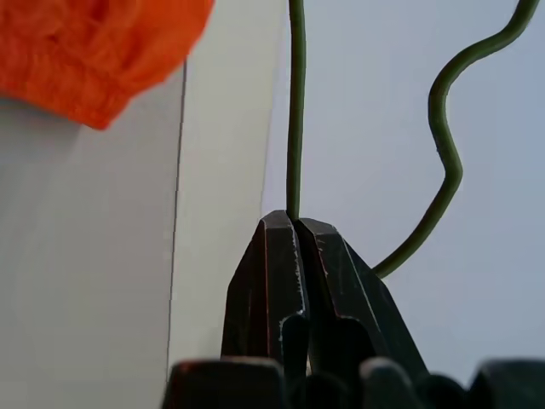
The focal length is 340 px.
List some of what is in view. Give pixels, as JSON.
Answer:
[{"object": "wire", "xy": [296, 103]}]

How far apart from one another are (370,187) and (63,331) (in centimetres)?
53.7

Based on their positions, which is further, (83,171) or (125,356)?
(125,356)

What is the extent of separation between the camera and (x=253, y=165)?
57.6 cm

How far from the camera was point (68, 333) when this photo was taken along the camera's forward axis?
247 millimetres

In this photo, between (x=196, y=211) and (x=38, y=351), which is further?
(x=196, y=211)

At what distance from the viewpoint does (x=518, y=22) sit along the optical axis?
0.075 m

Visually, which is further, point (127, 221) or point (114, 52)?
point (127, 221)

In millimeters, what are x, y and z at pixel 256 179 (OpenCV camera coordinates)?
(-21, -45, 608)

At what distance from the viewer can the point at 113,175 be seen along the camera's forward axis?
0.265 meters

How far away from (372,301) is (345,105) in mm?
583

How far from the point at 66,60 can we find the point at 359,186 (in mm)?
552

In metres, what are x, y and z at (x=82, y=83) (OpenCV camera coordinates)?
(-0.095, -0.062, 0.171)

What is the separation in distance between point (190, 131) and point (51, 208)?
0.504 feet

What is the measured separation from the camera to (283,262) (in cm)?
6.7

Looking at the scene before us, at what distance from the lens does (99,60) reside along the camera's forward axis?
0.171 meters

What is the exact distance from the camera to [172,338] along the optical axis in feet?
1.308

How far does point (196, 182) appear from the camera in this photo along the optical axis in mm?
369
